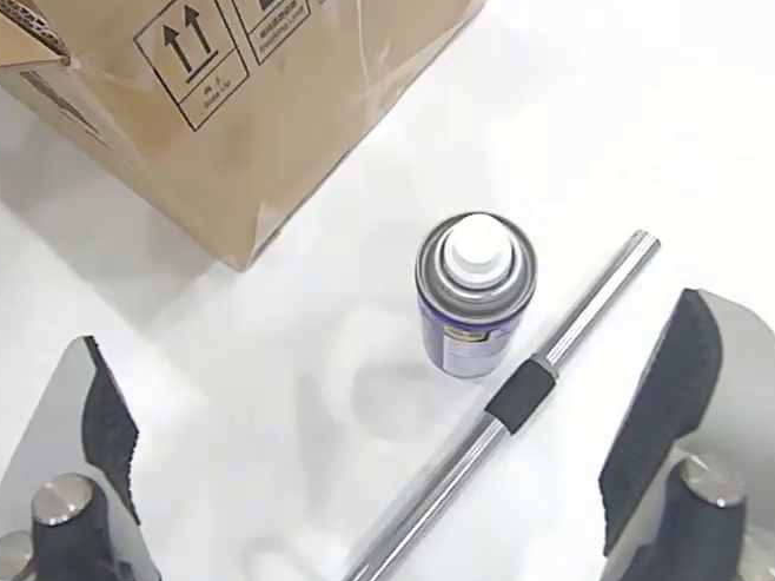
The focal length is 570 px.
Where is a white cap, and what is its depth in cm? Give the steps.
Position in the image: (476, 249)
Edge pixels: (452, 278), (504, 226)
Size in the image = √((504 - 452)² + (278 - 226)²) = 74 px
Real size ≈ 2.5 cm
Distance = focal length × real size / size in the image = 570 × 2.5 / 74 = 19.3 cm
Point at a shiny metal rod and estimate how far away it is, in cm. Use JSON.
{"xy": [392, 547], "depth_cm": 25.4}
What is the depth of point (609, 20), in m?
0.344
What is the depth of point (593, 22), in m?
0.345
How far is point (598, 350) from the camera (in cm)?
27.8
